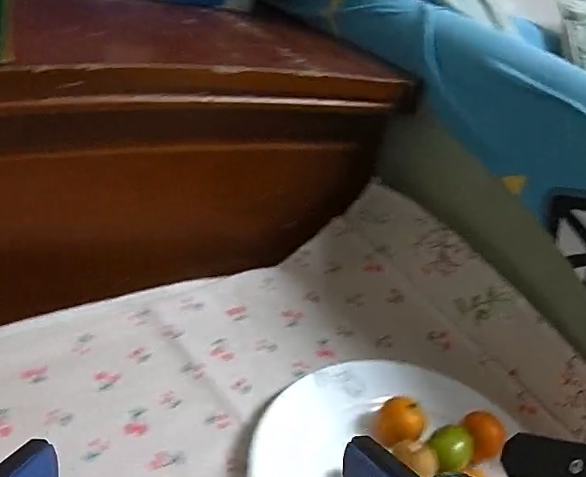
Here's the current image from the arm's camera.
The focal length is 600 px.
Input: Which sits further from the lens, the surface at (124, 294) or the surface at (57, 118)?
Output: Out of the surface at (57, 118) and the surface at (124, 294), the one further from the camera is the surface at (124, 294).
Input: In this picture, how far from the camera is the surface at (426, 387)?
Output: The estimated depth of the surface at (426, 387) from the camera is 15.6 inches.
Input: Which one is more in the foreground, the surface at (166, 413) or the surface at (129, 259)?
Output: The surface at (166, 413) and the surface at (129, 259) differ in depth, and the closer of them is the surface at (166, 413).
Input: What's the straight distance from the surface at (166, 413) over to the surface at (460, 226)?
Output: As the crow flies, the surface at (166, 413) to the surface at (460, 226) is 10.1 inches.
